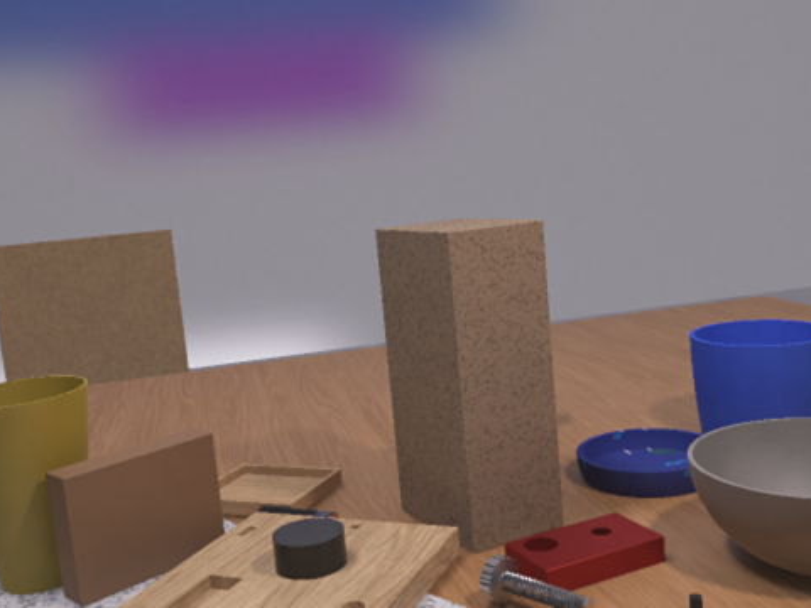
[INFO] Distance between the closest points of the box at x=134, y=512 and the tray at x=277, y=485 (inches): 2.0
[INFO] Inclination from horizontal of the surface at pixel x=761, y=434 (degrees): 82
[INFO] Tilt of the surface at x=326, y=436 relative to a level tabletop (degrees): 0
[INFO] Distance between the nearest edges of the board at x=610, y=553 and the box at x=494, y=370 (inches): 1.3
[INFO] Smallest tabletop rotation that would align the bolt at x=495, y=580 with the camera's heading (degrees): 44
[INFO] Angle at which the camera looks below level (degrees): 8
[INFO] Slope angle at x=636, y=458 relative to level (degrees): 0
